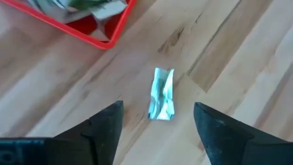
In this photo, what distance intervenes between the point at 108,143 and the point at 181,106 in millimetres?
135

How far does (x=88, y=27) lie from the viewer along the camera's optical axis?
14.8cm

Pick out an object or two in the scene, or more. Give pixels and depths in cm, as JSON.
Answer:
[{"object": "crumpled pale green-and-whitish wrapper", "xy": [162, 95], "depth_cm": 18.5}]

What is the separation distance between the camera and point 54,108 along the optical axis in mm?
160

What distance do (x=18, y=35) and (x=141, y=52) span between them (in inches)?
5.30

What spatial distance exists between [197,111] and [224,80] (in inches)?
5.39

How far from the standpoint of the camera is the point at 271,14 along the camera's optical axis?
0.25m

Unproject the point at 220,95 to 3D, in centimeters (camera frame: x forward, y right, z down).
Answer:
(21.0, 10.4, 1.6)

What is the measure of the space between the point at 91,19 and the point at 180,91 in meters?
0.13

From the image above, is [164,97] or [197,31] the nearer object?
[164,97]

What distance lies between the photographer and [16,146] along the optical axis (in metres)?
0.03

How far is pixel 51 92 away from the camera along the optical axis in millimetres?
161

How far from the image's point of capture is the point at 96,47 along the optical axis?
176mm

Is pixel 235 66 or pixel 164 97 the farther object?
pixel 235 66

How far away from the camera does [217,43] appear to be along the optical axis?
0.22 meters

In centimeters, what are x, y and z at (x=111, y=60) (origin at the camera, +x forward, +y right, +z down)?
(17.8, -4.3, -2.8)

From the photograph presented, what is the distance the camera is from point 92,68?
6.80 inches

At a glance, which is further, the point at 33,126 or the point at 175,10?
the point at 175,10
